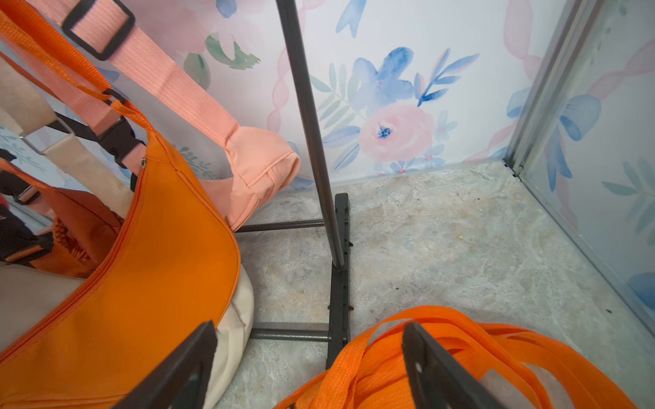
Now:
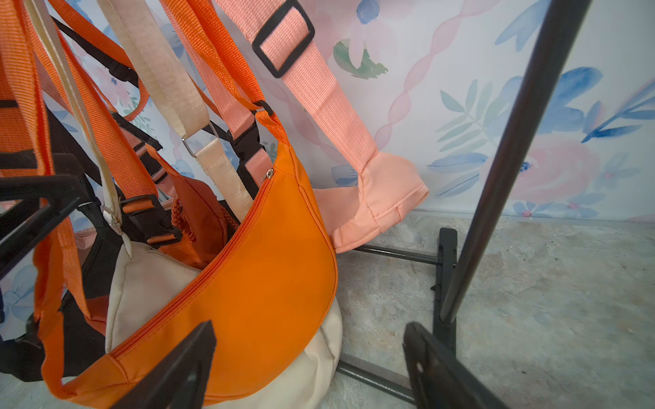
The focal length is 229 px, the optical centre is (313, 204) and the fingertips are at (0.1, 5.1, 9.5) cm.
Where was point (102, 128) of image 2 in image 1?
out of view
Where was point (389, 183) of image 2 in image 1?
[255, 152]
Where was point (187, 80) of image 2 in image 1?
[11, 73]
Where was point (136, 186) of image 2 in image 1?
out of view
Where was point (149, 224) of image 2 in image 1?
[5, 239]
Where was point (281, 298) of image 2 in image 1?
[181, 283]
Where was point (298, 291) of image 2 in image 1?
[198, 273]
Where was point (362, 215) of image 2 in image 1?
[237, 185]
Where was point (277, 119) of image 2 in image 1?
[134, 107]
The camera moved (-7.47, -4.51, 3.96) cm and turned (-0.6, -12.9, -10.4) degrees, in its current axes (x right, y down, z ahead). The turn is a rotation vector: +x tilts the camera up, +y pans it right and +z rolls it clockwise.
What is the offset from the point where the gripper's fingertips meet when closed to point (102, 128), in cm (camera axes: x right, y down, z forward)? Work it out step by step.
Same point in image 1: out of view, so can't triangulate
Estimated depth ≈ 21.4 cm
Right of the camera ≈ -19.6 cm
Down from the camera ≈ -6.7 cm
From the fingertips = (right, down, depth) − fingertips = (-19.6, -6.7, 21.4) − (0.1, 5.1, 9.5) = (-19.7, -11.8, 11.9) cm
Would the fingertips close on that exact spot? no
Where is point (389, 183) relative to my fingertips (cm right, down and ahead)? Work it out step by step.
Same point in image 1: (255, 152)
Lens distortion: small
Corrected for the turn = (255, 152) rotated by (0.6, 12.9, 10.4) degrees = (318, 146)
Shift in x = 318 − 389 = -71 px
Pixels from centre = 318 − 313 = 5 px
Depth = (focal length × move right − pixels from centre × move ahead) ÷ shift = (229 × (-7.47) − 5 × 3.96) ÷ (-71) = (-1710.63 − 19.8) ÷ (-71) = -1730.43 ÷ (-71) = 24.4 cm
Right of the camera = (x − centre x) × depth ÷ focal length = (389 − 313) × 24.4 ÷ 229 = 8.1 cm
Down from the camera = (y − centre y) × depth ÷ focal length = (183 − 204) × 24.4 ÷ 229 = -2.2 cm
From the fingertips = (right, down, depth) − fingertips = (8.1, -2.2, 24.4) − (0.1, 5.1, 9.5) = (8.0, -7.3, 14.9) cm
Would the fingertips close on that exact spot? no
